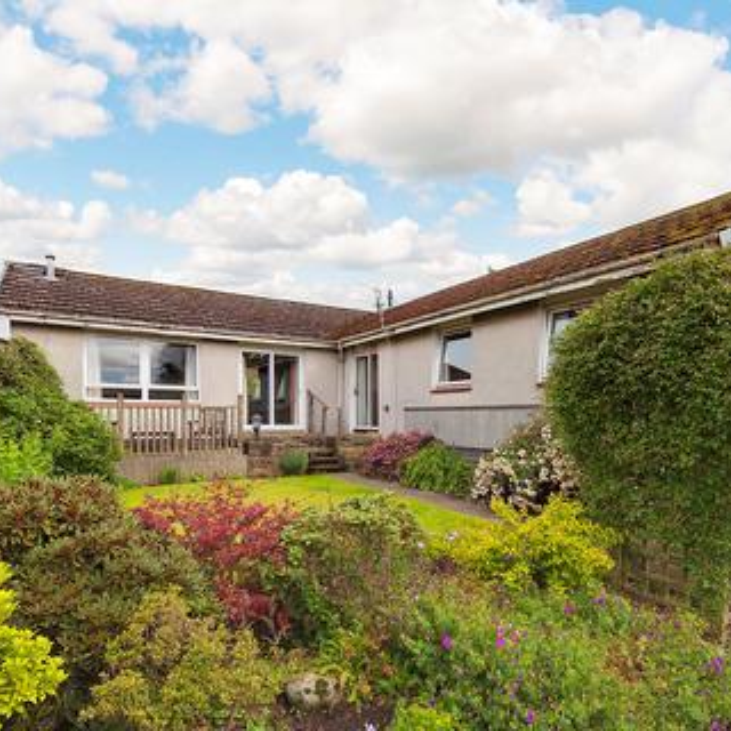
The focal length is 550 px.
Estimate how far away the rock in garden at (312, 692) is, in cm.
302.0
